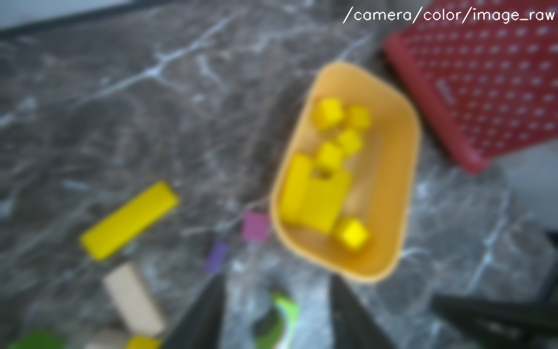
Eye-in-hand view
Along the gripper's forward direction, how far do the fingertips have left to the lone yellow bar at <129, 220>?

about 11 cm

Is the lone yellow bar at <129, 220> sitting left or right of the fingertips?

left

